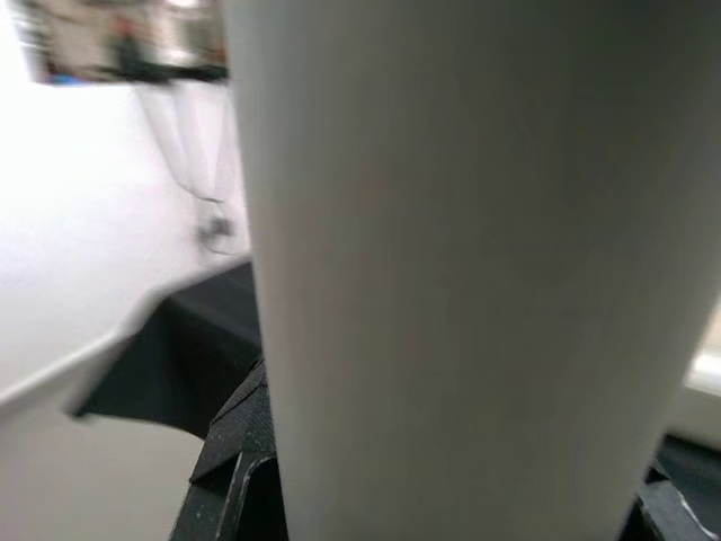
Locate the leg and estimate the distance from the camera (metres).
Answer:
(451, 271), 0.049 metres

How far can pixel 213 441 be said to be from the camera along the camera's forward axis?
73 mm

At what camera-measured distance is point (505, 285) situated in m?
0.049

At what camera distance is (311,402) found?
59 mm

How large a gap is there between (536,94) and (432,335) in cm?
2.7

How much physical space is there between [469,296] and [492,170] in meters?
0.014

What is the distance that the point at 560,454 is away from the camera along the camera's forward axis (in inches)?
2.20

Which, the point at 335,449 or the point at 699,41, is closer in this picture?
the point at 699,41

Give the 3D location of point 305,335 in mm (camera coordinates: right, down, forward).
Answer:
(-7, 9, 57)

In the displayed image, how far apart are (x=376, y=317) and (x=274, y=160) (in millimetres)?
22

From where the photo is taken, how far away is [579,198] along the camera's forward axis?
4.6 cm

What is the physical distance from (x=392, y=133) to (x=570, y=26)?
0.71 inches

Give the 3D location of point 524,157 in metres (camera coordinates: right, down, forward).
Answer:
(0.016, -0.011, 0.044)

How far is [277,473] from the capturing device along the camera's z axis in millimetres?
66

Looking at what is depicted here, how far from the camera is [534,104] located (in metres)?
0.042

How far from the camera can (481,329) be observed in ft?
0.168

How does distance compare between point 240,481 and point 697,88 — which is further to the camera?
point 240,481
